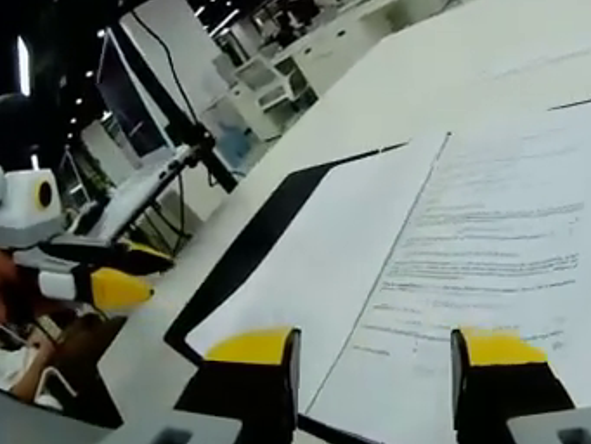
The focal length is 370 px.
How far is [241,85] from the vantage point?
3389 mm

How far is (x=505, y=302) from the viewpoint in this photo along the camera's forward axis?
6.99 inches

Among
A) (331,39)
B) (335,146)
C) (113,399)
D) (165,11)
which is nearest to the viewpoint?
(113,399)

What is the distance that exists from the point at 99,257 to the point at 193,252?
282 mm

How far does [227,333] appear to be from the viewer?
34.4 cm

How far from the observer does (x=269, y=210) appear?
0.526 m

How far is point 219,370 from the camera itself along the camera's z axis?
82 millimetres

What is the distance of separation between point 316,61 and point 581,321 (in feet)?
9.605

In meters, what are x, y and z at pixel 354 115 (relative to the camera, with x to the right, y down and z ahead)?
(0.101, -0.187, 0.620)

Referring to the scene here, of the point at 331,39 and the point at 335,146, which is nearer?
the point at 335,146

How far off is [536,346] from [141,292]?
0.254 metres

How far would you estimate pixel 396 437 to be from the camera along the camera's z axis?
0.162 metres

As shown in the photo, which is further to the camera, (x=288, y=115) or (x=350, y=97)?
(x=288, y=115)

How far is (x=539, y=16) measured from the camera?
457 mm

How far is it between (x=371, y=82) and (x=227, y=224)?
1.386ft

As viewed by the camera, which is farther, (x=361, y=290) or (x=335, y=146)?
(x=335, y=146)

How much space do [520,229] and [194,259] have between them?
486 mm

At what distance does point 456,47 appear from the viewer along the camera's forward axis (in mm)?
577

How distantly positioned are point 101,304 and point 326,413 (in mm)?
172

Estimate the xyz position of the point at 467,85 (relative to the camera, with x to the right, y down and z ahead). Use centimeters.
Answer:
(22.8, -18.2, 43.0)

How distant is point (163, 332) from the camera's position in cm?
45.2

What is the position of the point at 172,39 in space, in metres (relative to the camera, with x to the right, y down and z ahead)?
(-1.690, -2.255, 4.135)

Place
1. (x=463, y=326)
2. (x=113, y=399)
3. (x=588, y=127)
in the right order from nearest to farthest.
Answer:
(x=463, y=326) < (x=588, y=127) < (x=113, y=399)
